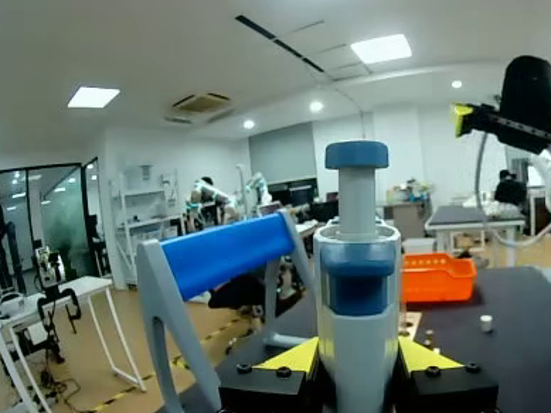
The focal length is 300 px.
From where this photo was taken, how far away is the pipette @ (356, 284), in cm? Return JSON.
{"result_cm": 8.1}
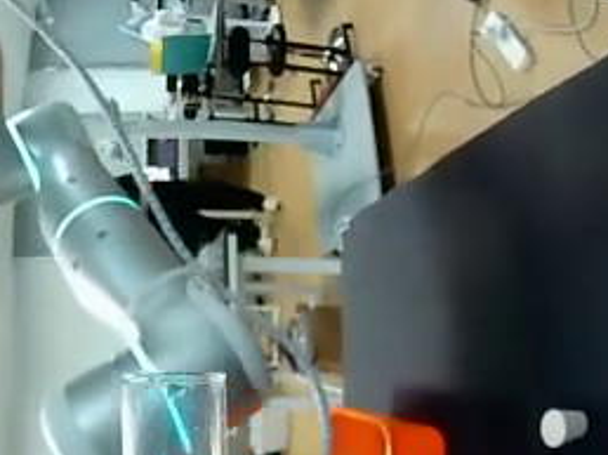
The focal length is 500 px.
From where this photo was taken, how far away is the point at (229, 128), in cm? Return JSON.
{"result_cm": 237.8}
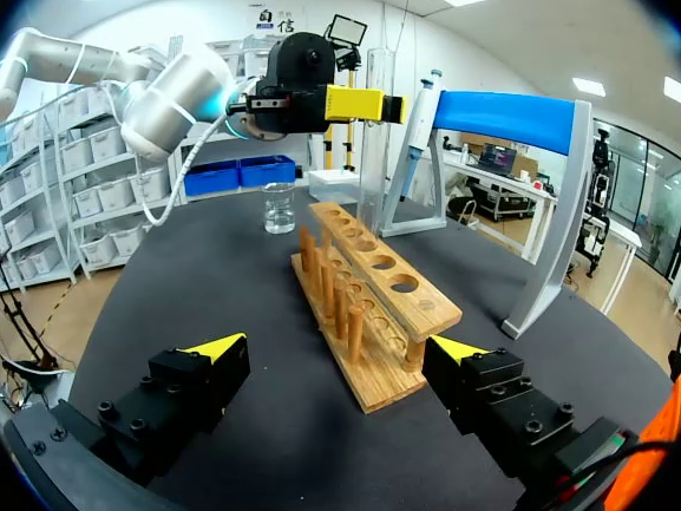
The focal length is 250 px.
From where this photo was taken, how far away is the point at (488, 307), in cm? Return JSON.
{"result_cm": 26.9}
